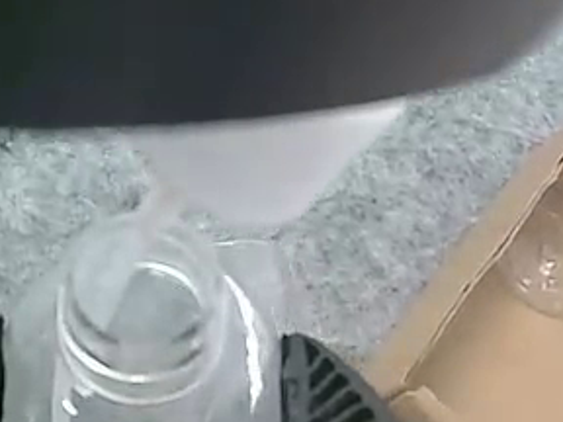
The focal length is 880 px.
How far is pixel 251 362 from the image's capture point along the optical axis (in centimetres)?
13.2

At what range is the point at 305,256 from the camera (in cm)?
26.6

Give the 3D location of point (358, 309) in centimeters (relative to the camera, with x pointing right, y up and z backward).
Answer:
(2.2, -2.9, -26.5)

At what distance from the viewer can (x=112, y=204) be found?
24.7 cm

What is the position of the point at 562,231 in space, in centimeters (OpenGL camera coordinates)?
(9.5, -0.7, -31.7)

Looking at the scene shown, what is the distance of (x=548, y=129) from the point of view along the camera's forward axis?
1.096 feet

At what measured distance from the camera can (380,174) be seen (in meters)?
0.290

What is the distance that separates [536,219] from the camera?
12.46 inches

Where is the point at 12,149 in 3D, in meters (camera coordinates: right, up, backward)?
(-0.076, 0.017, -0.242)

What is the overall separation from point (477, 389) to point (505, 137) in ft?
0.292

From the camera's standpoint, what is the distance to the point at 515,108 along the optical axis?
1.081 feet

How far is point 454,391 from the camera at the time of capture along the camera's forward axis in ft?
0.950

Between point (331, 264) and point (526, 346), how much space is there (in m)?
0.082

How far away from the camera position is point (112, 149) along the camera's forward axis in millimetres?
254

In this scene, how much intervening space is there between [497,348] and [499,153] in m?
0.067
